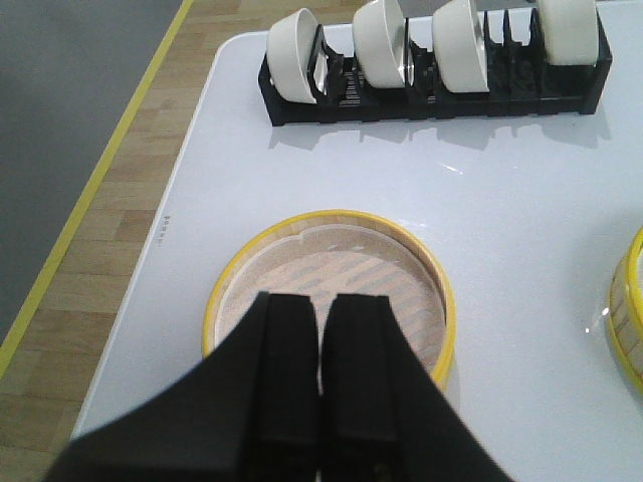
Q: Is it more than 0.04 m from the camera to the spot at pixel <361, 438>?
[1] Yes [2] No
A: 1
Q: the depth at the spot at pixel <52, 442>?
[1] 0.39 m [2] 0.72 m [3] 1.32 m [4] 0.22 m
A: 3
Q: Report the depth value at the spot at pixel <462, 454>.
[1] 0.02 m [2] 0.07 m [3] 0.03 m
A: 2
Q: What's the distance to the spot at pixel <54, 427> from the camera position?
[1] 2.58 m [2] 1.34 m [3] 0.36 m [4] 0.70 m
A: 2
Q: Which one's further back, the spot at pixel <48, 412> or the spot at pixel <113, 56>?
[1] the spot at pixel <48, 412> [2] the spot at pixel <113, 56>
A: 2
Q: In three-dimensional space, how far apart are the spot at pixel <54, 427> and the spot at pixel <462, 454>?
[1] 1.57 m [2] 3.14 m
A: 1
